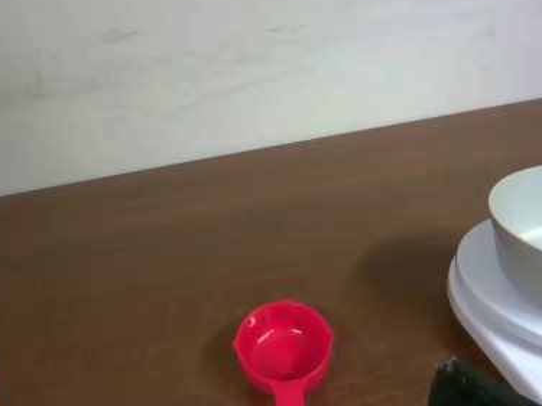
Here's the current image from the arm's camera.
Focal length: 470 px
the small white rectangular digital scale seen at (536, 344) left or right of hand:
Right
lens-to-small white rectangular digital scale seen at (536, 344) distance:
0.259 meters
